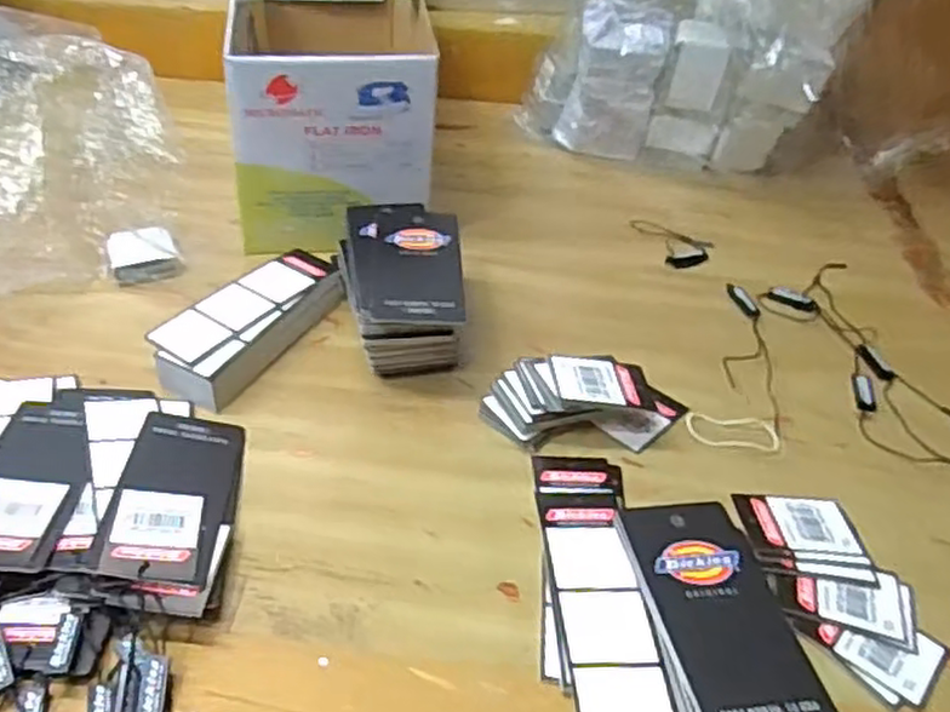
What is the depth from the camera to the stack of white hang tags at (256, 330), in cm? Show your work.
Edge pixels: (160, 384), (341, 271)
True span parallel to the image plane ≈ 12.3 cm
Span in pixels = √((341 - 160)² + (384 - 271)²) = 213 px
Focal length ≈ 820 px
Depth = focal length × true span / span in pixels = 820 × 12.3 / 213 = 47.4 cm
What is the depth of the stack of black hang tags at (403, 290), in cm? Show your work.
Edge pixels: (402, 203), (402, 376)
True span parallel to the image plane ≈ 10.1 cm
Span in pixels = 376 - 203 = 173 px
Depth = focal length × true span / span in pixels = 820 × 10.1 / 173 = 47.9 cm
